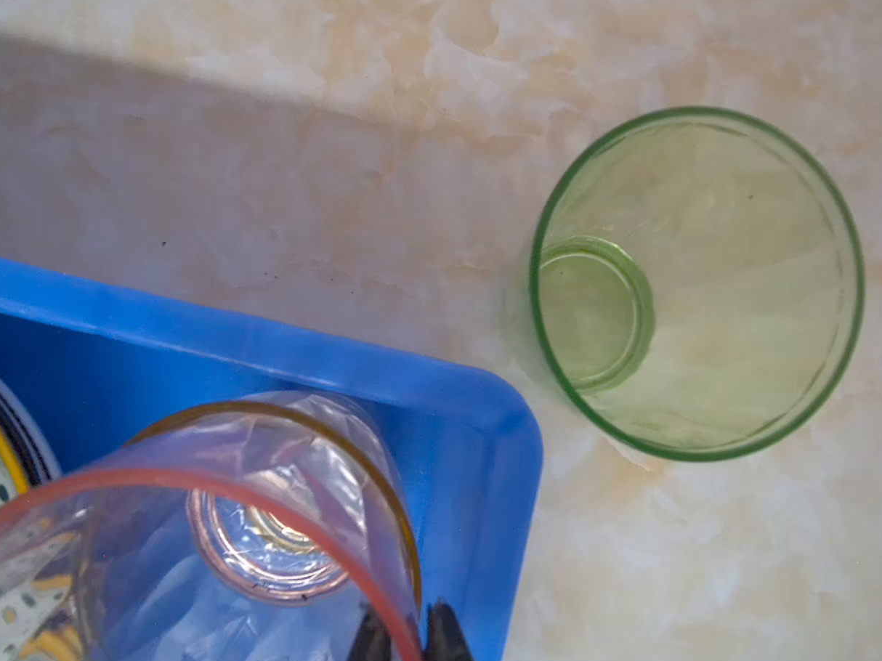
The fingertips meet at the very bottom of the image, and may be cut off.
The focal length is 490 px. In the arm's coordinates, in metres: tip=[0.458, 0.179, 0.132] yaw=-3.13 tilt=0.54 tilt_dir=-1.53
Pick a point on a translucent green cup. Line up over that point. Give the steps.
Translucent green cup: pixel (675, 322)
Spot straight below the gripper: (399, 632)
Offset right in the image ≈ 0.119 m
Offset up in the image ≈ 0.071 m
Image right, in the arm's axes = (cos(yaw), sin(yaw)) = (cos(-3.13), sin(-3.13)) = (-1.000, -0.012)
Image up, in the arm's axes = (-sin(yaw), cos(yaw)) = (0.012, -1.000)
Move = offset right × image right + offset up × image up = 0.119 × (-1.000, -0.012) + 0.071 × (0.012, -1.000) = (-0.118, -0.072) m
Target = tip + move = (0.458, 0.179) + (-0.118, -0.072) = (0.340, 0.107) m
Distance to move = √((-0.118)² + (-0.072)²) = 0.138 m
Already lined up (within 0.02 m)? 0.138 ≥ 0.02, so no
